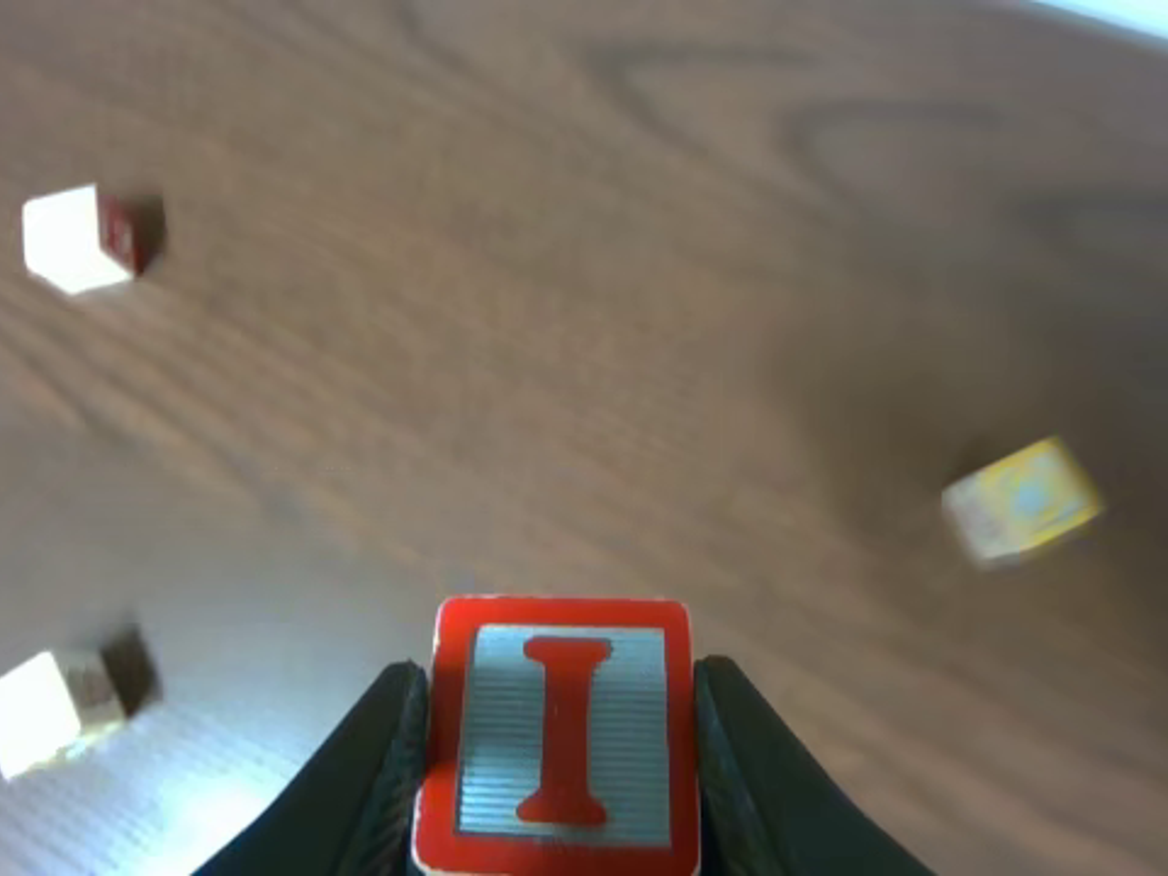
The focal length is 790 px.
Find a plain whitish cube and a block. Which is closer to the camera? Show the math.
Plain whitish cube: at (79, 232), depth ≈ 31.7 cm
Block: at (52, 709), depth ≈ 26.8 cm
Depths: 26.8 < 31.7
Closer: block
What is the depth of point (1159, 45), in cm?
34.2
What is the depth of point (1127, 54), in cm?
34.1
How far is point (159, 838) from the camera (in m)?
0.284
